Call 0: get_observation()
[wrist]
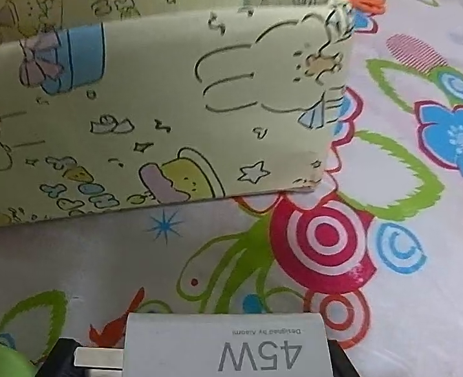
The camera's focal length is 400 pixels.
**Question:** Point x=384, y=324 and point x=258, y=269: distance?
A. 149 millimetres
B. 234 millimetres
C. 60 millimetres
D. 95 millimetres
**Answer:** C. 60 millimetres

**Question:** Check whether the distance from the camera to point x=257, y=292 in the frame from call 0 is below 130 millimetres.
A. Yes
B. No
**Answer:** B. No

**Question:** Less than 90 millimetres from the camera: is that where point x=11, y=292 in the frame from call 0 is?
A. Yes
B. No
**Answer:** B. No

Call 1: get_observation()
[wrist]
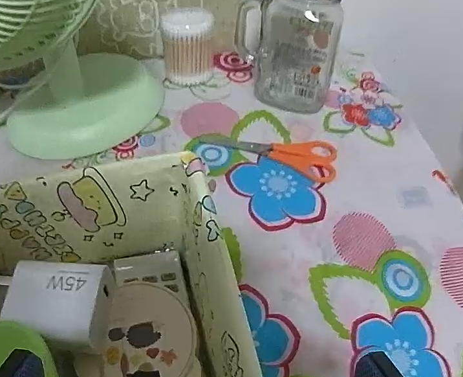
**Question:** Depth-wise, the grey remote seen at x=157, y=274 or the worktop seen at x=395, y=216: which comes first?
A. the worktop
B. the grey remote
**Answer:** B. the grey remote

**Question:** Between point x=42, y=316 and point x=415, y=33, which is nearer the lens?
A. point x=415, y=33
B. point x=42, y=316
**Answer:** B. point x=42, y=316

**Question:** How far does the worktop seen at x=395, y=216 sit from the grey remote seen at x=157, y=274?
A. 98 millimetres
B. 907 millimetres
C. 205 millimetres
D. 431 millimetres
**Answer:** C. 205 millimetres

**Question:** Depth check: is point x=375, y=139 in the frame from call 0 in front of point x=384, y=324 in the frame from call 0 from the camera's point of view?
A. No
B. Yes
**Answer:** A. No

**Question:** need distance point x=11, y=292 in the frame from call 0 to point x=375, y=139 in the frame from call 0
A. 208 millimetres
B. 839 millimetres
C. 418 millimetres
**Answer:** A. 208 millimetres

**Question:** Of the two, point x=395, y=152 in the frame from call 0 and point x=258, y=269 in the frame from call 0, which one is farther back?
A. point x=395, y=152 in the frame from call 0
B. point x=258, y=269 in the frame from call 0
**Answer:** A. point x=395, y=152 in the frame from call 0

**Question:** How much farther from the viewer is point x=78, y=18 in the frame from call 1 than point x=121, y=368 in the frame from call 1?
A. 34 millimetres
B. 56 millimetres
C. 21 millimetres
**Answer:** B. 56 millimetres

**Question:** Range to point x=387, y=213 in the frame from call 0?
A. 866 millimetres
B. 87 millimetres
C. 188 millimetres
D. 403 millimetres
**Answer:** C. 188 millimetres

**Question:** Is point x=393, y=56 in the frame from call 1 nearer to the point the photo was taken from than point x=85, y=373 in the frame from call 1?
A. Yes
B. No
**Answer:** B. No

